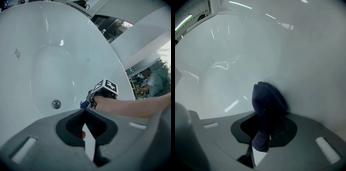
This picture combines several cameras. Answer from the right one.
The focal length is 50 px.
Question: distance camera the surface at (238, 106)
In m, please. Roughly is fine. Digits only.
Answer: 0.25

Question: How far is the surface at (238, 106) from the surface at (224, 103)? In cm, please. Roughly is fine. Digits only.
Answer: 12

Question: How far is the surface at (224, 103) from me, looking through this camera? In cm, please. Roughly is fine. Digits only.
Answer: 28

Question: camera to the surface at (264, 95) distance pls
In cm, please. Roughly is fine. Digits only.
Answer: 10

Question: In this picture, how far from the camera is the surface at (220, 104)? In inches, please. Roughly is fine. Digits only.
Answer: 11

